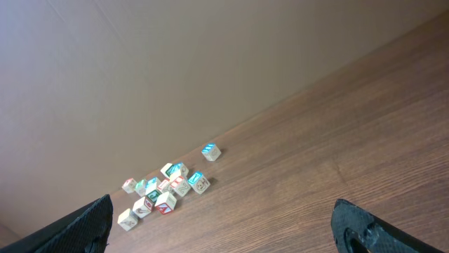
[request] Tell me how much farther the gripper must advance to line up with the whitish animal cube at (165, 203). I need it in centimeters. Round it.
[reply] 28 centimeters
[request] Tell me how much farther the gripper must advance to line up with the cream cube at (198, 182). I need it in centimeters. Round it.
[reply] 30 centimeters
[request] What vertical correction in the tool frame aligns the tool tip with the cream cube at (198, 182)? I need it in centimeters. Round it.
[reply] down 22 centimeters
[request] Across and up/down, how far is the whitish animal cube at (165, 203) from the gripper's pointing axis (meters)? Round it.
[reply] left 0.12 meters; down 0.27 meters
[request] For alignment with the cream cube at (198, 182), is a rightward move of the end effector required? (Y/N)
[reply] N
